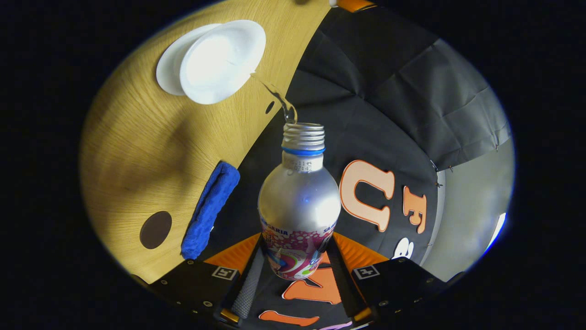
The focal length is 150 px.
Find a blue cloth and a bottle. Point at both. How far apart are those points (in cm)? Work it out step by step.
Blue cloth: at (225, 178), depth ~ 30.4 cm
Bottle: at (300, 205), depth ~ 8.5 cm
Gap in the image plane ~ 15.9 cm
Depth gap = 30.4 - 8.5 = 21.9 cm
Total distance = sqrt(gap in the image plane**2 + depth gap**2) = sqrt(15.9**2 + 21.9**2) = 27.1 cm
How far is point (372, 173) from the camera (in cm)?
58.5
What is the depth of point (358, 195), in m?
0.528
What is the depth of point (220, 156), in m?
0.309
